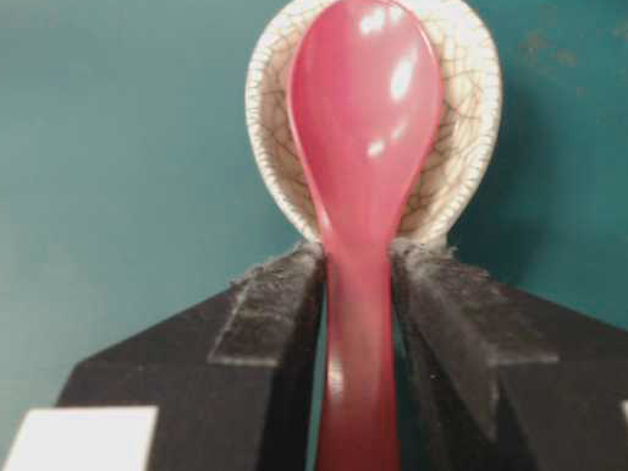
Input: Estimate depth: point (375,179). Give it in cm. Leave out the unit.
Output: 17.9
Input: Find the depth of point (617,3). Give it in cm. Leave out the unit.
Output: 23.3
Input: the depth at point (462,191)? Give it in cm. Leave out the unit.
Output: 18.0
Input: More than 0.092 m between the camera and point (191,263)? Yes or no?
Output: yes
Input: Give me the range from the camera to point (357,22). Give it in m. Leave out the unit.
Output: 0.193
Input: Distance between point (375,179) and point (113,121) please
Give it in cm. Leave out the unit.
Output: 8.9
